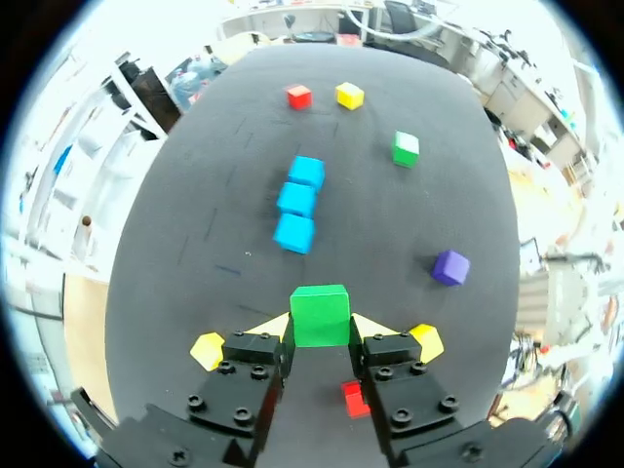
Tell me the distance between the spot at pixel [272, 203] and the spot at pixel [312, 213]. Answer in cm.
5.2 centimeters

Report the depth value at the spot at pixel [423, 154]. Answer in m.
0.264 meters

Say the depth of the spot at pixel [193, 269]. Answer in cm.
22.2 centimeters

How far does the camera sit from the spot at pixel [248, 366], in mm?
65 millimeters

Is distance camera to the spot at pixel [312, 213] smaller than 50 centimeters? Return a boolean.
true

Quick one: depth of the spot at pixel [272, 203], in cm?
24.4 centimeters

